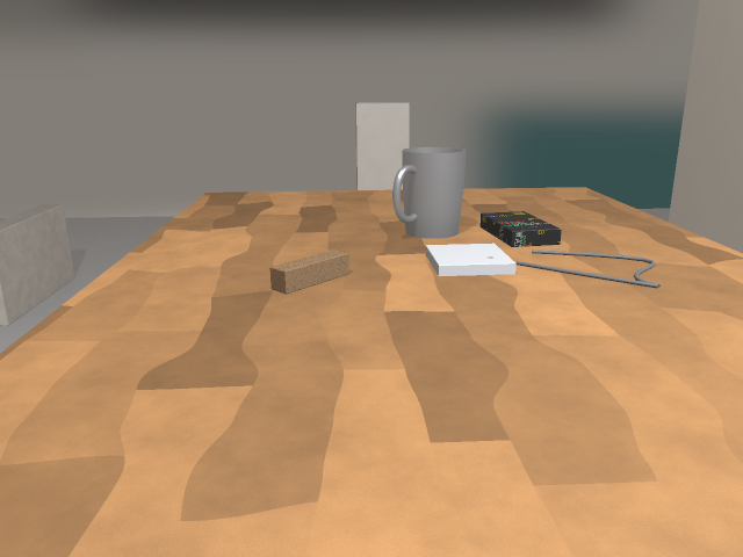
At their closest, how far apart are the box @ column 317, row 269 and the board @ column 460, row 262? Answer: 9.3 cm
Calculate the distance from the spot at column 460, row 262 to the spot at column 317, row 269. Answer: 15.1 cm
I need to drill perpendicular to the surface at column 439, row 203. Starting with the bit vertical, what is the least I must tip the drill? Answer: 86 deg
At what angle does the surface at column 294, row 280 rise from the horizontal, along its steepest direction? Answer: 90 deg
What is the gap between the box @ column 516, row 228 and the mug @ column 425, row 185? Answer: 3.6 cm
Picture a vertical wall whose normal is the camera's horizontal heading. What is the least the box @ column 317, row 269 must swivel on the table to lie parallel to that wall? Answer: 48 deg
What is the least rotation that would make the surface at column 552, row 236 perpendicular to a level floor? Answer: 1 deg
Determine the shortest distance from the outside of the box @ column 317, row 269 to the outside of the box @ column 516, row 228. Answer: 22.3 cm
